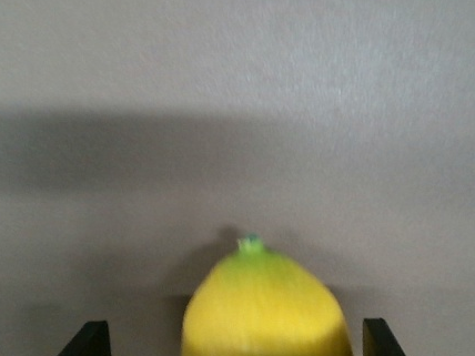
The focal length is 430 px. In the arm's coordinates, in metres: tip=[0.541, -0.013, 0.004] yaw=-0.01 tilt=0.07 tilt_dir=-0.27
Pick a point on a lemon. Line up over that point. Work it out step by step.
Lemon: pixel (269, 346)
Where the gripper would land: (237, 325)
Gap right in the picture ≈ 0.008 m
Gap up in the picture ≈ 0.015 m, ignoring height (the point only appears below the landing spot because of the viewpoint)
Picture right, in the arm's axes = (cos(yaw), sin(yaw)) = (cos(-0.01), sin(-0.01)) = (1.000, -0.010)
Picture up, in the arm's axes = (-sin(yaw), cos(yaw)) = (0.010, 1.000)
Move = gap right × picture right + gap up × picture up = 0.008 × (1.000, -0.010) + 0.015 × (0.010, 1.000) = (0.008, 0.015) m
Target = tip + move = (0.541, -0.013) + (0.008, 0.015) = (0.549, 0.002) m
Length of the move = √(0.008² + 0.015²) = 0.017 m
Lined up before moving (within 0.02 m)? 0.017 < 0.02, so yes
